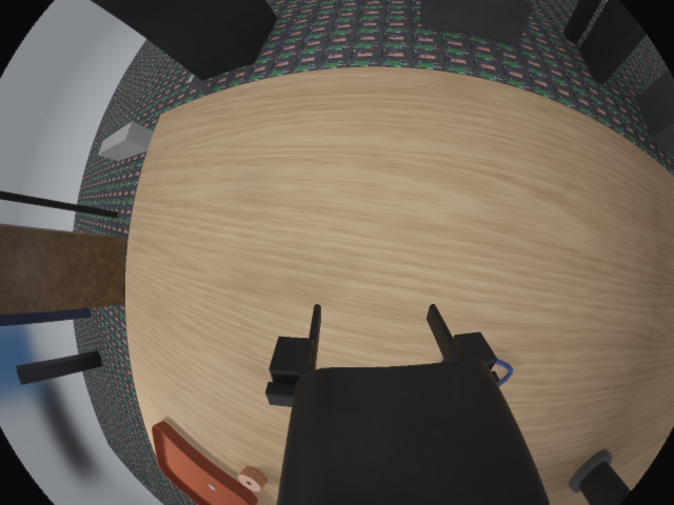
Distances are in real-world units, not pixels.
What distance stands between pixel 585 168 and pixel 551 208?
0.087m

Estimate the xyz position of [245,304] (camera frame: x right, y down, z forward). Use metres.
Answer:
(-0.101, 0.058, 0.244)

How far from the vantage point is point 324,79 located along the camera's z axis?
0.233 metres

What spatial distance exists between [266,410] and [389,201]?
0.275m

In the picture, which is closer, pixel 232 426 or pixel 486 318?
pixel 486 318

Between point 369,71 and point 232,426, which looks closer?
point 369,71

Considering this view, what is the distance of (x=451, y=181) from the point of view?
19.5 centimetres

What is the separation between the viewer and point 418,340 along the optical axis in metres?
0.196

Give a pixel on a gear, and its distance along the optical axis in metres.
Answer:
[253, 479], 0.215 metres

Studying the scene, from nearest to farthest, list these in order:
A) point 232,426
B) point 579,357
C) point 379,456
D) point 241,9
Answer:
point 379,456 < point 579,357 < point 232,426 < point 241,9

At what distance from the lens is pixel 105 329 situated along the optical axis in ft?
4.914

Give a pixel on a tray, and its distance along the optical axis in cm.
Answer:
(195, 471), 27.5 cm

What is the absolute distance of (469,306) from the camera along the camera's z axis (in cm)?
18.6

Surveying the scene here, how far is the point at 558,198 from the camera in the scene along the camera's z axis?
162mm

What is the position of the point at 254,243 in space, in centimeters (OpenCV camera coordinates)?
(-8.9, -1.0, 24.4)

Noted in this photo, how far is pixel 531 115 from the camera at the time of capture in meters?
0.169

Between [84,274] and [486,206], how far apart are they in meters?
2.115

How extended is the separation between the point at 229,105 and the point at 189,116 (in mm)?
98

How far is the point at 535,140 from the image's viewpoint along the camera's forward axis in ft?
0.553
